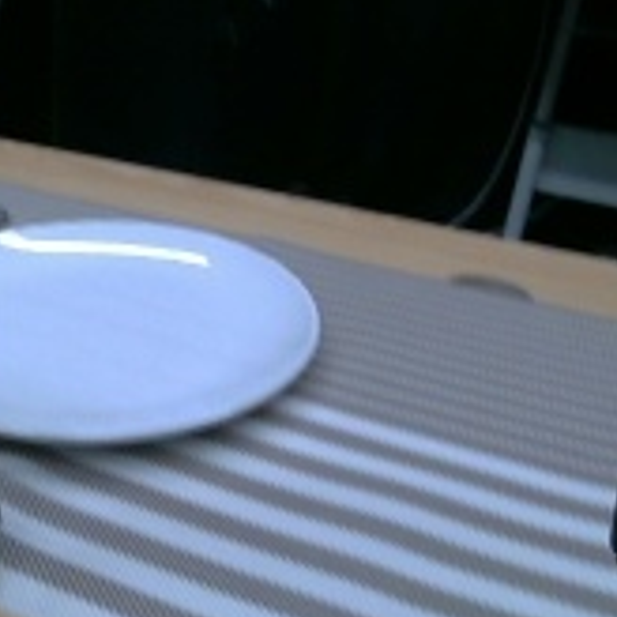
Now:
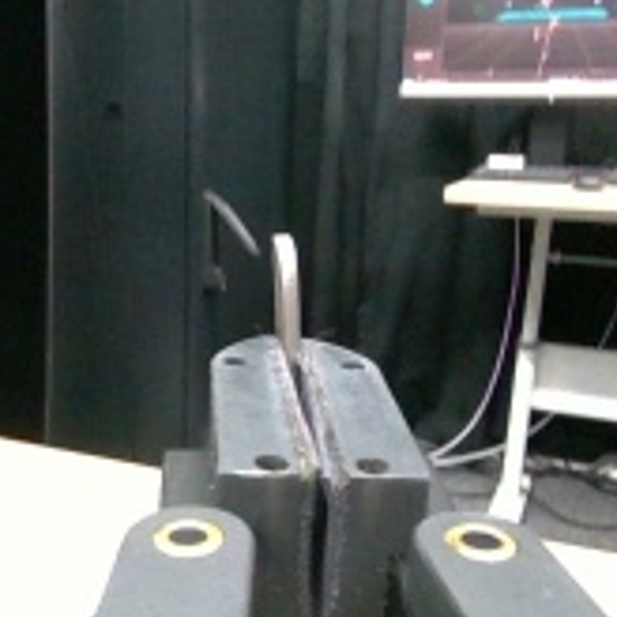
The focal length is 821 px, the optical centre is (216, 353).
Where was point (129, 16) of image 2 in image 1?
out of view
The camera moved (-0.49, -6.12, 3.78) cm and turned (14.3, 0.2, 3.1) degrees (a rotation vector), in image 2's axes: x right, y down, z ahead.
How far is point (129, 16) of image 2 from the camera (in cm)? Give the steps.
Match in image 1: out of view, so can't triangulate
Estimated depth ~ 149.3 cm
